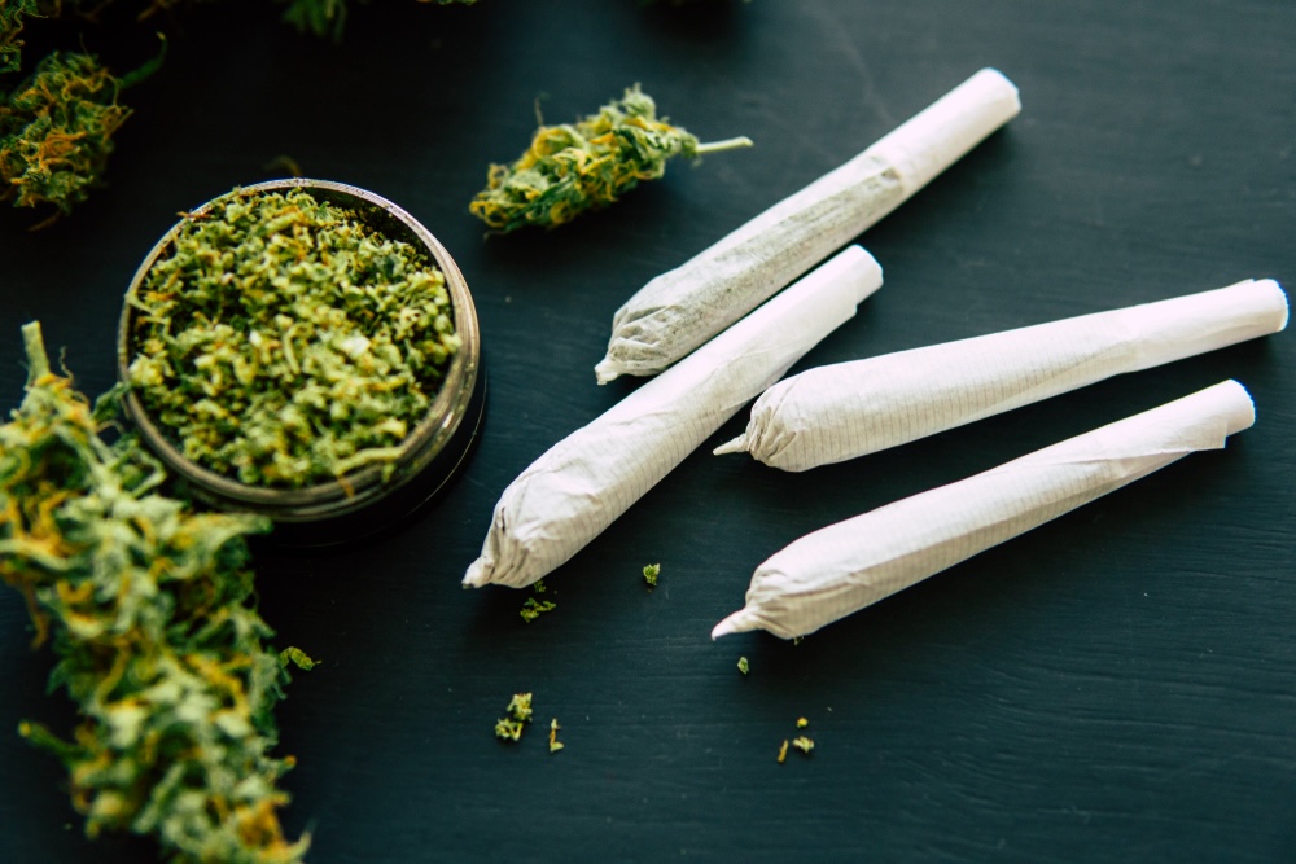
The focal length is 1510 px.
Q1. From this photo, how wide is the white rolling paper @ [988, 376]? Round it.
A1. about 0.01 m

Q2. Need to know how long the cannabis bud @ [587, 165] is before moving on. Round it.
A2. about 0.04 m

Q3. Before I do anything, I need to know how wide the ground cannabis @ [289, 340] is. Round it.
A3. about 0.04 m

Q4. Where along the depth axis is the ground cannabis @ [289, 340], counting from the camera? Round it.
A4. about 0.20 m

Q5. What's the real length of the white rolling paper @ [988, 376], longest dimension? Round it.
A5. about 0.09 m

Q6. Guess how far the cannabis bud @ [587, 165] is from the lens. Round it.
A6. about 0.22 m

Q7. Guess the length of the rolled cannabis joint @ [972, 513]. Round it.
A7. about 0.08 m

